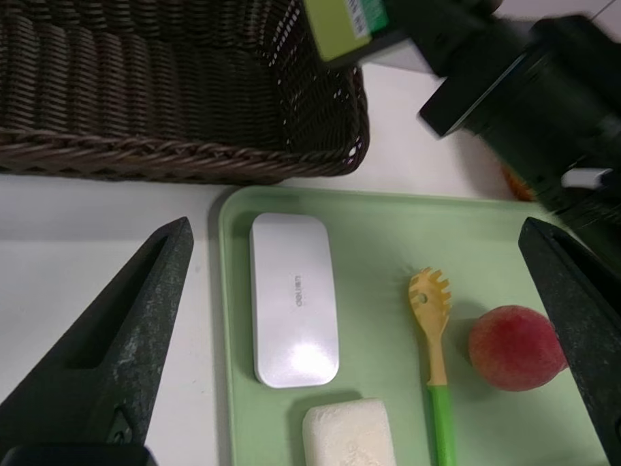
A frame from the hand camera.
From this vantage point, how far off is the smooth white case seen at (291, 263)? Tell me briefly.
Somewhere near 33.0 cm.
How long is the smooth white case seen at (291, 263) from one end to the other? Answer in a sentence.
It measures roughly 12.9 cm.
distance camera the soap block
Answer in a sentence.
It's about 30.5 cm away.
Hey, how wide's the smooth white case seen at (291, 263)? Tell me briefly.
6.1 cm wide.
